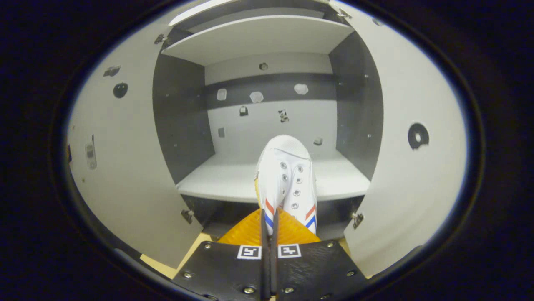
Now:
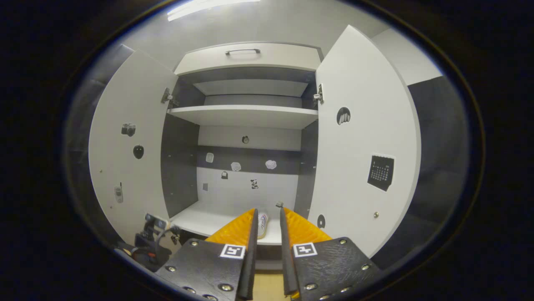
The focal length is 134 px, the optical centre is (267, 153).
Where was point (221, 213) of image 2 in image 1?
[245, 162]
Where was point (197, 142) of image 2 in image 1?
[204, 83]
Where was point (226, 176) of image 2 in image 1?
[245, 112]
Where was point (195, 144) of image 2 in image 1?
[202, 86]
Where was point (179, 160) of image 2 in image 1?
[182, 101]
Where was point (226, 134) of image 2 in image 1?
[237, 65]
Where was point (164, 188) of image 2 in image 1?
[164, 137]
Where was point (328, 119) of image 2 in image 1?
out of view
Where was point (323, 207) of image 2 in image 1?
[409, 111]
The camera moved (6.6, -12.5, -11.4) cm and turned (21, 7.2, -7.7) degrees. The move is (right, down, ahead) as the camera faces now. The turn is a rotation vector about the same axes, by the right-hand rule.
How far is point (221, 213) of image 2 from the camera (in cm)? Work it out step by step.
Same point in image 1: (245, 162)
Lens distortion: too large to triangulate
Depth by eye ≈ 49.7 cm
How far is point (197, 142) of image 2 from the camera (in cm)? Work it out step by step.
Same point in image 1: (204, 83)
Lens distortion: too large to triangulate
Depth by eye ≈ 59.2 cm
